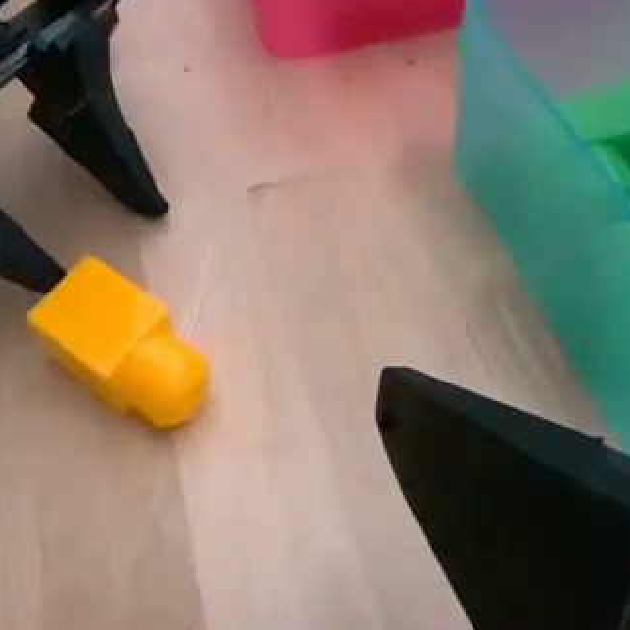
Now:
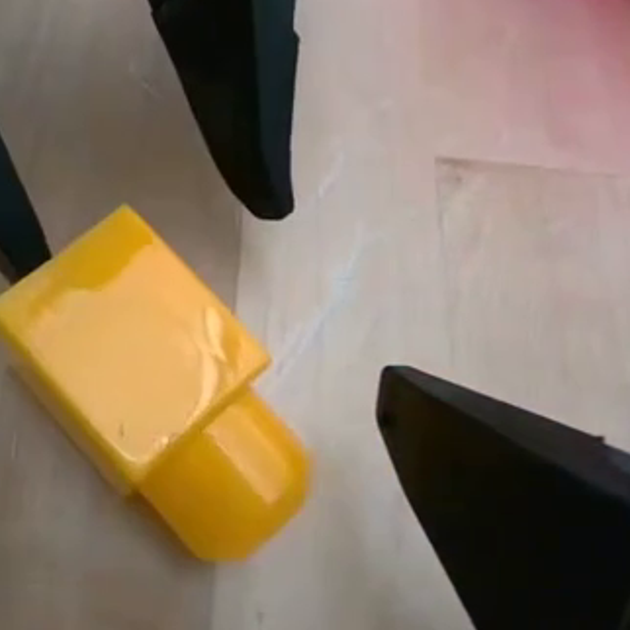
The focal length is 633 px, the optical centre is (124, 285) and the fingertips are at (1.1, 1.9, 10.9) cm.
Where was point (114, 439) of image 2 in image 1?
[95, 364]
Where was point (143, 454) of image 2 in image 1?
[109, 368]
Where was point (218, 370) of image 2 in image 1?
[143, 321]
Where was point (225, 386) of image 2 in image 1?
[147, 328]
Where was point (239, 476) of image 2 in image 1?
[160, 368]
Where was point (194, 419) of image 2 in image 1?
[132, 345]
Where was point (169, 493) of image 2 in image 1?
[130, 387]
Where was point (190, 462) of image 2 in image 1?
[133, 365]
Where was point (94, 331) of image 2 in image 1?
[81, 316]
